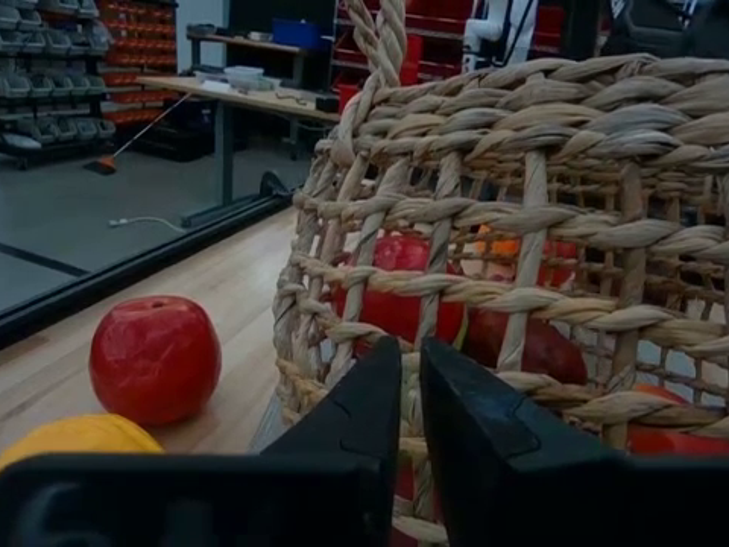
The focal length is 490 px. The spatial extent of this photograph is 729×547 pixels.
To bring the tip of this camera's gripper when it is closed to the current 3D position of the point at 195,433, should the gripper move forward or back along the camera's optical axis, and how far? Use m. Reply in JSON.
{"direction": "forward", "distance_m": 0.212}

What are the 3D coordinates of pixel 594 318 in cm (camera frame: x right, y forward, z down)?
(4.9, 10.3, 1.0)

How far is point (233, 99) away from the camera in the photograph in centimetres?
222.4

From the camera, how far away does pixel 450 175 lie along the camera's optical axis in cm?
12.0

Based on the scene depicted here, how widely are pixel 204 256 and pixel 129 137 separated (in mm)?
3780

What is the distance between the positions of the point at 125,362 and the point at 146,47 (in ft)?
13.677

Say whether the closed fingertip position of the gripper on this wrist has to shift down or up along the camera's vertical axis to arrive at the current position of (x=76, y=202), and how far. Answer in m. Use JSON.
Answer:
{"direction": "up", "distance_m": 0.420}

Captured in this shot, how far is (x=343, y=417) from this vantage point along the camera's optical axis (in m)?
0.068

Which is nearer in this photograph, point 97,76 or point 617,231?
point 617,231

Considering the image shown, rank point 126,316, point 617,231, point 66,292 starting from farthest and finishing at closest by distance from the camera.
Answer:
point 66,292
point 126,316
point 617,231

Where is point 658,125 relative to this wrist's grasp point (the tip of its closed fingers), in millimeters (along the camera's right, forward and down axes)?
(77, 38, -65)

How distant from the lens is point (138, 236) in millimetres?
2464

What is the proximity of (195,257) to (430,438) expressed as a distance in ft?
1.715

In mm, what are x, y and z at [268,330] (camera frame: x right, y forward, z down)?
(-88, 452, 52)

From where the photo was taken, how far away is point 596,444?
0.062m

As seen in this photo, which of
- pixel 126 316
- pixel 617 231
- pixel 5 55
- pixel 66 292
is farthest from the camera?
pixel 5 55

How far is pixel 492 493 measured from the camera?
6.5 centimetres

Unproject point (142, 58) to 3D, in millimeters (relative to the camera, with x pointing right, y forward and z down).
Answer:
(-1685, 3742, -1627)

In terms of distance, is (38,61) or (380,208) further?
(38,61)

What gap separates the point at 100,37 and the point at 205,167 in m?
1.090

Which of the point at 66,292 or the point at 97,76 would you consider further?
the point at 97,76

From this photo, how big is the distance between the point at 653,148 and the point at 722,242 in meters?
0.056

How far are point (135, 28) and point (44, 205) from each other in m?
1.738

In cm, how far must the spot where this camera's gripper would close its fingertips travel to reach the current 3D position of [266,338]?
34.8

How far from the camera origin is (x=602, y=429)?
0.098m

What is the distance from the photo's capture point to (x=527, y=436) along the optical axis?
0.207 ft

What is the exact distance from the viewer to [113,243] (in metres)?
2.347
